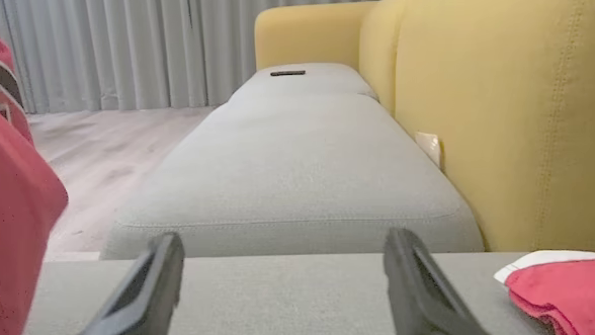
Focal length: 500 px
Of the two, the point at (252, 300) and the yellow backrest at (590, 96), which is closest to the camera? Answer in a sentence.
Between the point at (252, 300) and the yellow backrest at (590, 96), the one more in the foreground is the point at (252, 300).
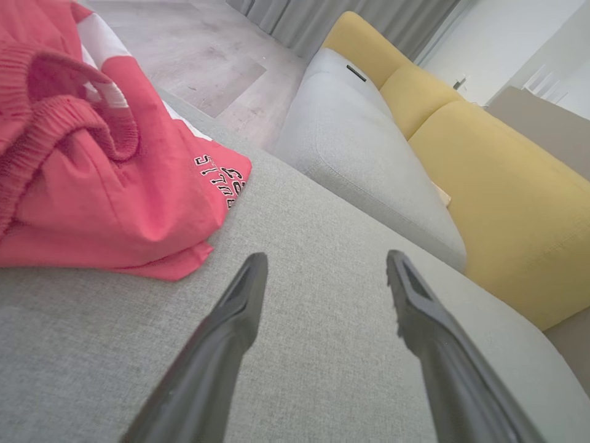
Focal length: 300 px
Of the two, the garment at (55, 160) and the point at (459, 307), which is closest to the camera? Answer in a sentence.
Between the garment at (55, 160) and the point at (459, 307), the one more in the foreground is the garment at (55, 160).
